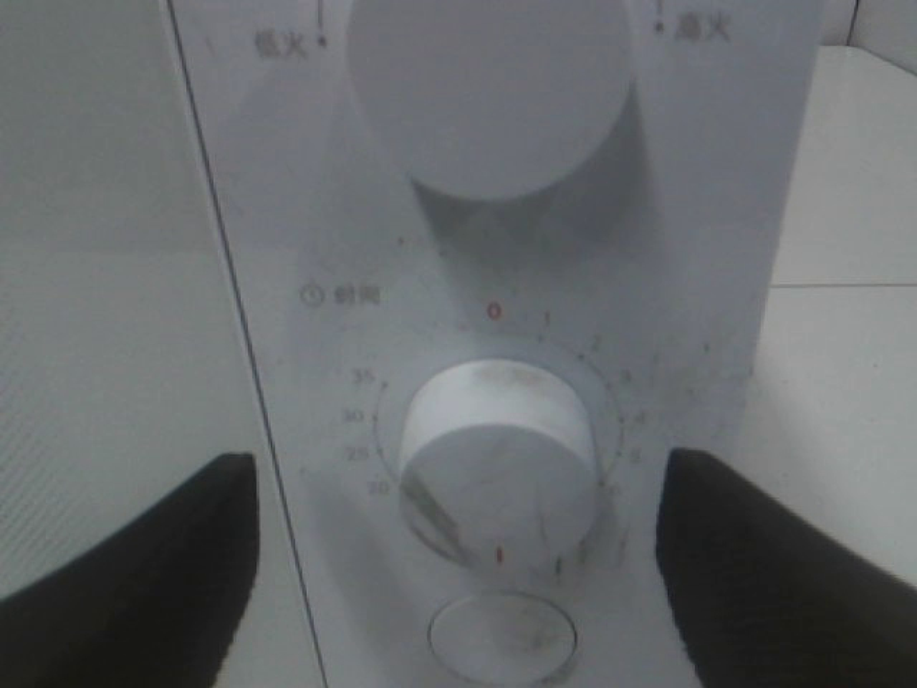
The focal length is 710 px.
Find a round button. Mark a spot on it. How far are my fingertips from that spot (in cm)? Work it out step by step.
Where the fingertips would meet: pixel (460, 504), depth ≈ 12.0 cm
Round button: pixel (500, 637), depth ≈ 17.1 cm
Ahead = object depth − fingertip depth = 17.1 − 12.0 = 5.1 cm
Right of the fingertips ≈ 1.0 cm
Down from the fingertips ≈ 4.5 cm
Distance = √(ahead² + right² + down²) = √(5.1² + 1.0² + 4.5²) = 6.9 cm
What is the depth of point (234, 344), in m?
0.134
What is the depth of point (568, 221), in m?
0.116
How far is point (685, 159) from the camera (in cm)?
11.0
